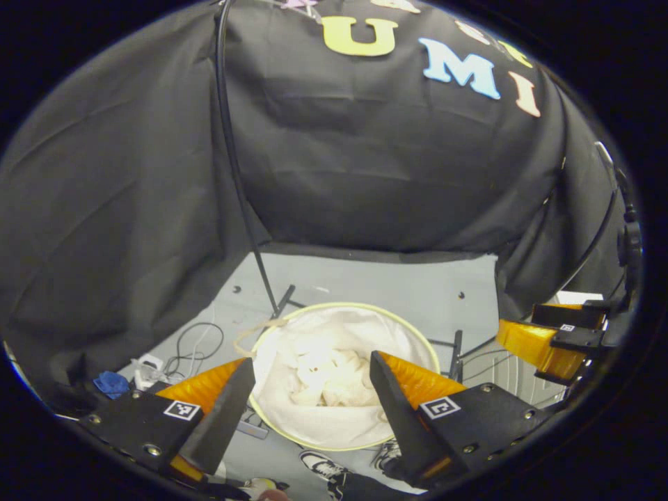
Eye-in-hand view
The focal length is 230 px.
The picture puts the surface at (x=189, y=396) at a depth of seven centimetres.
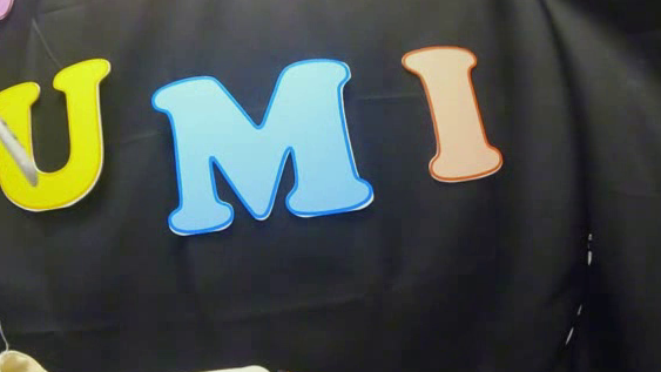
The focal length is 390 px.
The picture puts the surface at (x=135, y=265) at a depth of fifty-eight centimetres.
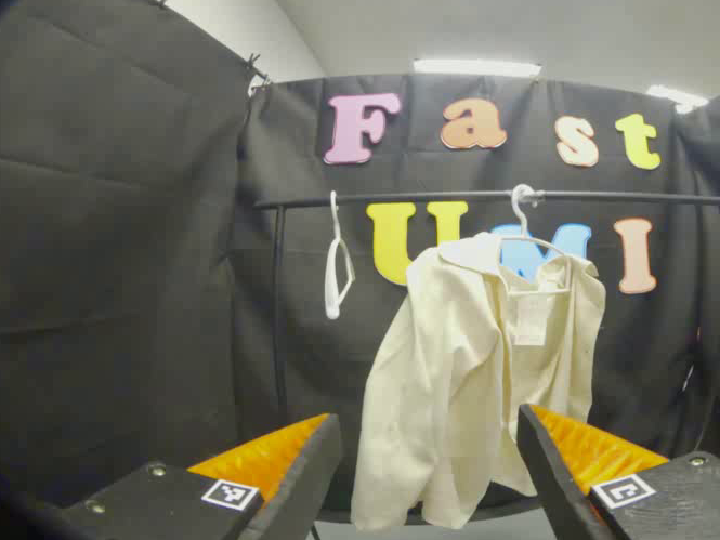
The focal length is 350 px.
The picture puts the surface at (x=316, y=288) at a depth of one hundred twenty centimetres.
